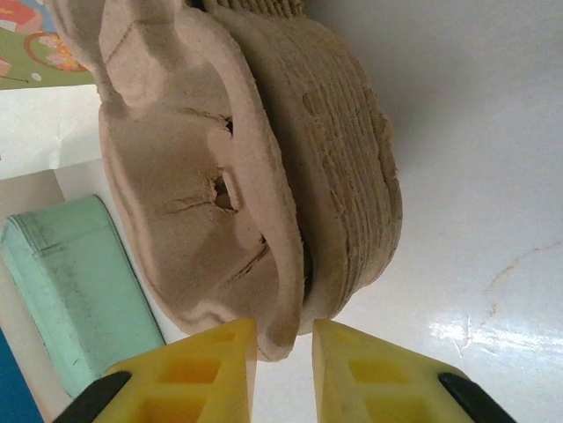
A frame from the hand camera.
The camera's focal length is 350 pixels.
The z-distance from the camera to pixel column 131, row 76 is 0.118 m.
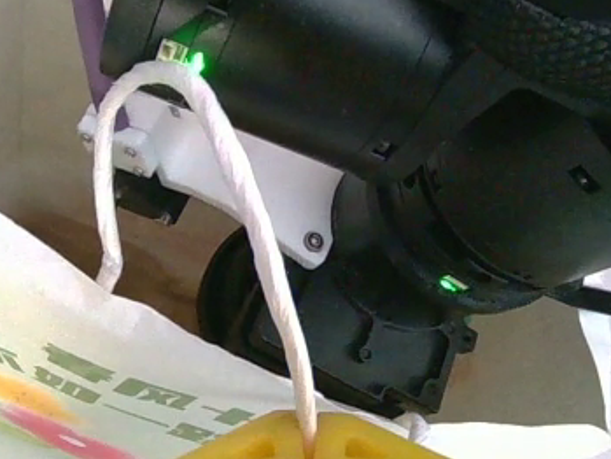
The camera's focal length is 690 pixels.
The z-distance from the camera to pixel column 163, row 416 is 0.205 m.
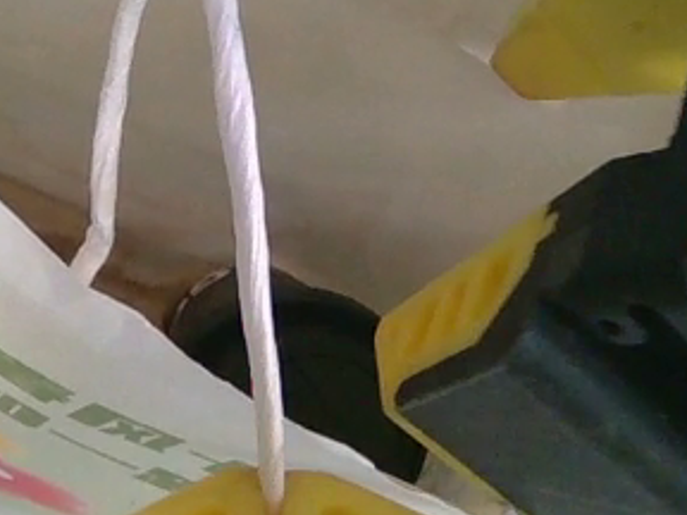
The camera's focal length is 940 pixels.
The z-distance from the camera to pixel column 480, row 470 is 0.145 m.
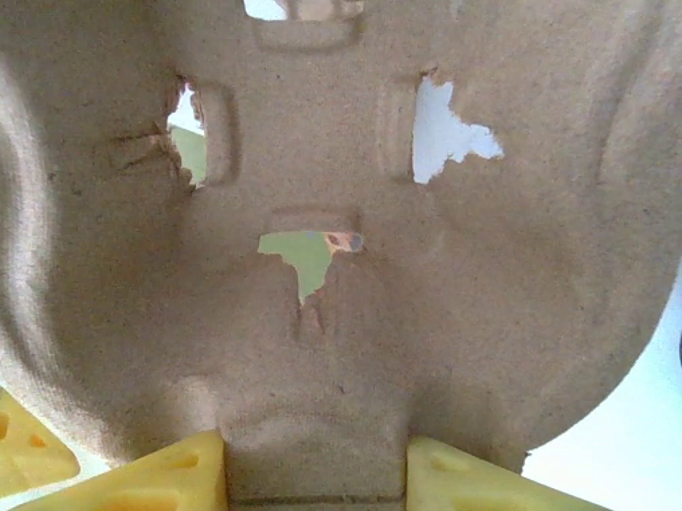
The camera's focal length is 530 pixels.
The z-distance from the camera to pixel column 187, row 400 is 0.088 m.
